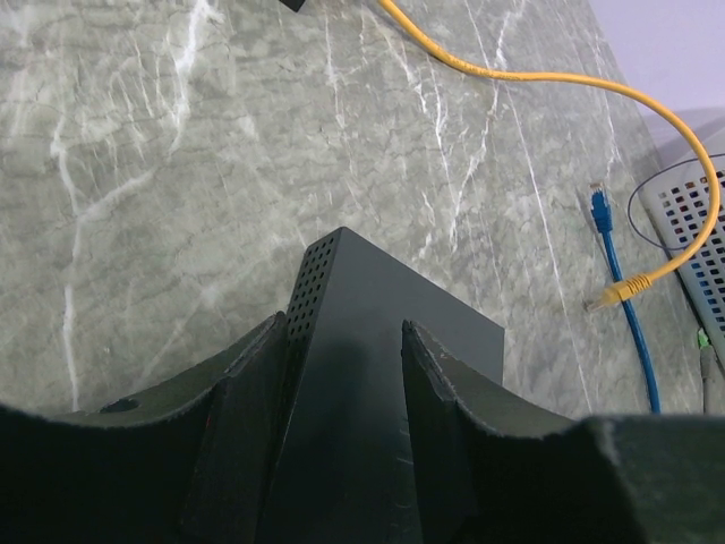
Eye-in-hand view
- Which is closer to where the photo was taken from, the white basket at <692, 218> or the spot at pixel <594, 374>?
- The spot at pixel <594, 374>
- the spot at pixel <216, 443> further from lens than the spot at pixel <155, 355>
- No
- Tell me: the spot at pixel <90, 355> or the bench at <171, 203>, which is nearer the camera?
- The spot at pixel <90, 355>
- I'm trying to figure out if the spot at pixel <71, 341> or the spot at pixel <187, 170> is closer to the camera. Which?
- The spot at pixel <71, 341>
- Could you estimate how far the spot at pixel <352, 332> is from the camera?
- 15.1 cm
